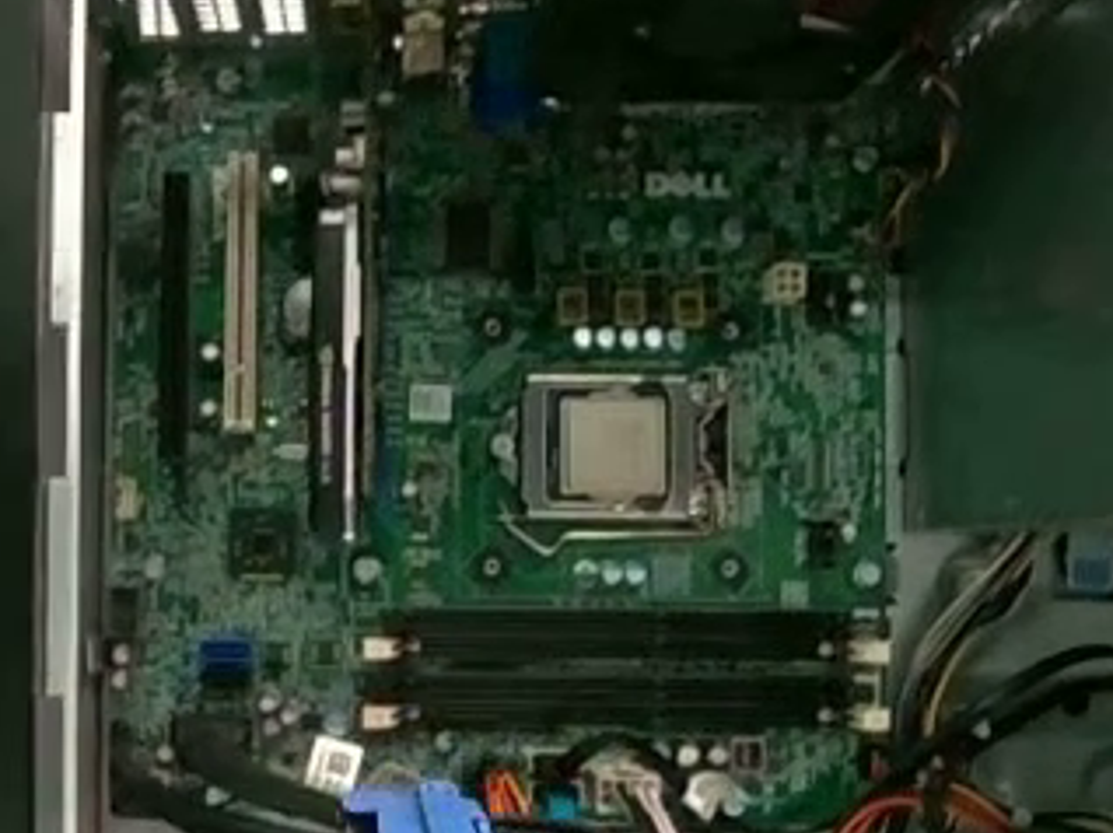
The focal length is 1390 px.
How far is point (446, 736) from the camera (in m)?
0.42
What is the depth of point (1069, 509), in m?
0.34
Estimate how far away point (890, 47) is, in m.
0.35
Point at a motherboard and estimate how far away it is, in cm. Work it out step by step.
Pixel: (498, 383)
Edge pixels: (486, 769), (510, 14)
Span in the image = √((510 − 486)² + (769 − 14)²) = 755 px
Real span ≈ 22.4 cm
Distance = focal length × real span / span in the image = 1390 × 22.4 / 755 = 41.2 cm
